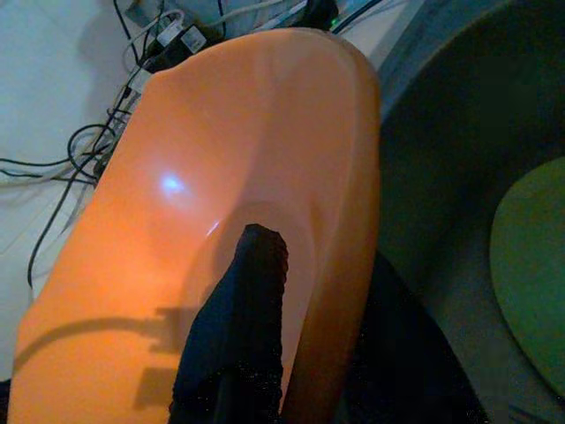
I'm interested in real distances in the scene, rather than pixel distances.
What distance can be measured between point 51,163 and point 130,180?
61.3 cm

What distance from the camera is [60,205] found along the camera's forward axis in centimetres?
69.2

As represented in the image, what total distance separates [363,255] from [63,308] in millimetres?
182

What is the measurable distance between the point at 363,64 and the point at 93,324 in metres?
0.181

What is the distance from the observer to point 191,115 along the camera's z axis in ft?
0.625

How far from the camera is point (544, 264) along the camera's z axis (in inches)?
10.96

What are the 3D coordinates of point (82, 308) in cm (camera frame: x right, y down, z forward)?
(-10.6, 5.3, 18.6)

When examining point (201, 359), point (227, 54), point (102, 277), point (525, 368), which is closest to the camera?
point (201, 359)

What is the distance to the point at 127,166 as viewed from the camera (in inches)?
8.04

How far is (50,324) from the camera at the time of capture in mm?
180

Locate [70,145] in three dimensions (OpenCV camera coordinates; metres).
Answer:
(-0.428, -0.129, 0.707)

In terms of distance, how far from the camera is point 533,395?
24.2cm

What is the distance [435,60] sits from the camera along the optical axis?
0.921 ft

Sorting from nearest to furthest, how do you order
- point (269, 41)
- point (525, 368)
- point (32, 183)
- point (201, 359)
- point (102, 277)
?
1. point (201, 359)
2. point (269, 41)
3. point (102, 277)
4. point (525, 368)
5. point (32, 183)

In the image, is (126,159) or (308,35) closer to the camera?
(308,35)

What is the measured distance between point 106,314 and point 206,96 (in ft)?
0.414

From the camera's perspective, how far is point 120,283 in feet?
0.640

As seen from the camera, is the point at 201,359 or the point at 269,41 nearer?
the point at 201,359

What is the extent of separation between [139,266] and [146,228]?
2.2 centimetres

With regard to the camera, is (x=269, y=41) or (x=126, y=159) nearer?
(x=269, y=41)

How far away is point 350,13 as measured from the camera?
17.41 inches

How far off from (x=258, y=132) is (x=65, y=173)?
0.683 m

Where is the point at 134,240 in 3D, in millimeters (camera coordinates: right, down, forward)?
(-85, 18, 203)
